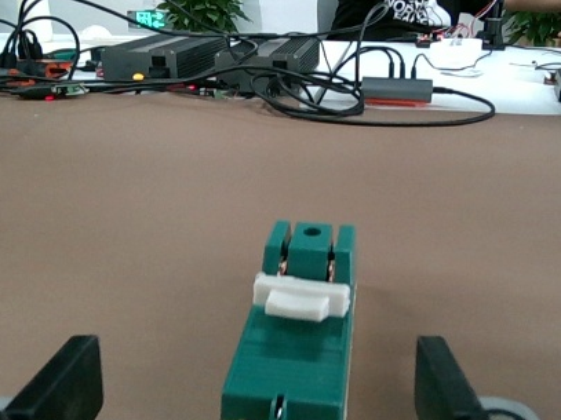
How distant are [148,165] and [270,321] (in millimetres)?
293

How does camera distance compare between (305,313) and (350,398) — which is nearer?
(305,313)

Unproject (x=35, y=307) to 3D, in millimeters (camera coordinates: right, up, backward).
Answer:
(-129, -51, -291)

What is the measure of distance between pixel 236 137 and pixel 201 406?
36.7 centimetres

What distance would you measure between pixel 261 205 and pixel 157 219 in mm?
76

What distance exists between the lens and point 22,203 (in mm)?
413

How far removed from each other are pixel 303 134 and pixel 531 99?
1.245 feet

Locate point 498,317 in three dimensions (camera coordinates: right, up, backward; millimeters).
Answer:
(113, -55, -275)

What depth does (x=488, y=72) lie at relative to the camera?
92.8cm

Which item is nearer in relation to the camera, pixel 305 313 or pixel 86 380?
pixel 86 380

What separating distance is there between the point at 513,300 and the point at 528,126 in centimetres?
36.3

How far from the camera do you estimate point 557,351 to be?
0.250m

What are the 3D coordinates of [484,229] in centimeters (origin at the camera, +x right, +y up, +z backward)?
(14.0, -1.3, -36.3)

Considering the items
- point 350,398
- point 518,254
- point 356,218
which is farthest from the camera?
point 356,218

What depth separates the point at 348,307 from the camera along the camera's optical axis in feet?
0.756

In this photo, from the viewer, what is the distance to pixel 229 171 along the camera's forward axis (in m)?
0.470

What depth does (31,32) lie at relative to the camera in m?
0.825

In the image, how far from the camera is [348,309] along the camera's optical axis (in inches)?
9.07

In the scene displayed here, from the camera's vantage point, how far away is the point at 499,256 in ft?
1.083

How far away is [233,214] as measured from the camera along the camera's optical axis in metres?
0.391

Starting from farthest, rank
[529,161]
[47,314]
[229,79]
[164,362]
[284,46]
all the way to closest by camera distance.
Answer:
[284,46], [229,79], [529,161], [47,314], [164,362]

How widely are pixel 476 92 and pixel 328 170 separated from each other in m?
0.422

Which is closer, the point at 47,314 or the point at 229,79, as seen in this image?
the point at 47,314
